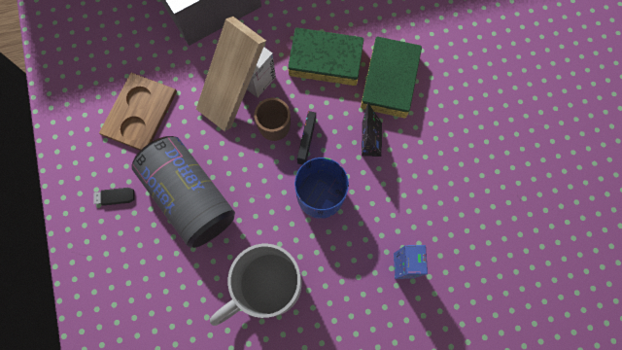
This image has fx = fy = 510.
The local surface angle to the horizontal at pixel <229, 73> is 51 degrees.
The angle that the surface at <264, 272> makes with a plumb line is 90 degrees.
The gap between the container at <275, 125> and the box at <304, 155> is 2 centimetres.
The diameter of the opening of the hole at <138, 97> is 3 centimetres.
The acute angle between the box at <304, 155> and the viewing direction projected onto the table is 12 degrees.
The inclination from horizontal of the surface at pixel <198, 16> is 90 degrees.
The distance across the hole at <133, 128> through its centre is 3 centimetres.
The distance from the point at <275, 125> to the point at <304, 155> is 6 centimetres.
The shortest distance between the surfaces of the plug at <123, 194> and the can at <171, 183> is 2 centimetres.
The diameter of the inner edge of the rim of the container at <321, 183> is 6 centimetres.
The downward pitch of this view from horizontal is 75 degrees.
